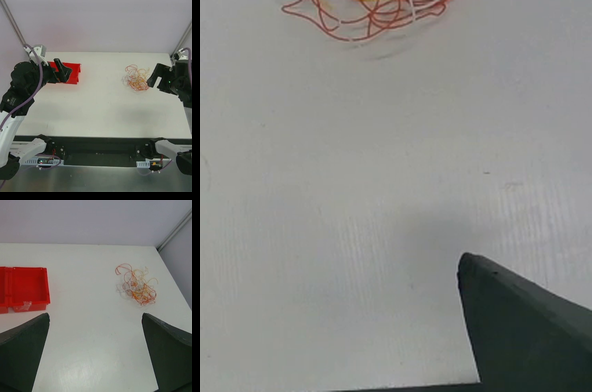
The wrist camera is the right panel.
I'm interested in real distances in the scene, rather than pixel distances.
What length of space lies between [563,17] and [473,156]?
14.1cm

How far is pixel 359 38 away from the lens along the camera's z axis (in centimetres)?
50.8

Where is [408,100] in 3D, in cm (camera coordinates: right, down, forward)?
(1.1, -8.8, 50.3)

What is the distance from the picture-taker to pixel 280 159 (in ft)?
1.679

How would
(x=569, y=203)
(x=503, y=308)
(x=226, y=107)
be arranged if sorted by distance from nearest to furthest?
(x=503, y=308) → (x=569, y=203) → (x=226, y=107)

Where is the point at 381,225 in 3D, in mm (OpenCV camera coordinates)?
(-14, 27, 501)

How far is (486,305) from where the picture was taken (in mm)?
130

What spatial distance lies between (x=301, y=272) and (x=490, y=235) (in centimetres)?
17.6

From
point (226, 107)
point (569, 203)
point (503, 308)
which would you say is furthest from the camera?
point (226, 107)

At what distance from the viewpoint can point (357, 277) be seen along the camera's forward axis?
50.1cm

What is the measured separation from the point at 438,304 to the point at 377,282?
5.7cm

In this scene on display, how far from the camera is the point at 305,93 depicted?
0.512 meters

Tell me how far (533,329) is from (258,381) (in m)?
0.458

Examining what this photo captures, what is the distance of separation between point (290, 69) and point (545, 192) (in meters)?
0.260

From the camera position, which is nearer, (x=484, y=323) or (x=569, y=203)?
(x=484, y=323)

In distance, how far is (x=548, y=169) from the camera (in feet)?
1.607

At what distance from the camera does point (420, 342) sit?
0.493m

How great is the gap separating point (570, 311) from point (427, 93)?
41.4 centimetres

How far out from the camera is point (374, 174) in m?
0.503

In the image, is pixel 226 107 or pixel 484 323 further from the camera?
pixel 226 107

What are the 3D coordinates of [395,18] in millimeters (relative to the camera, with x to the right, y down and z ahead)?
(-2, -164, 506)

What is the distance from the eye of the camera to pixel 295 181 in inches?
20.06

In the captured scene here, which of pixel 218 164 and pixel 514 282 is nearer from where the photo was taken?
pixel 514 282
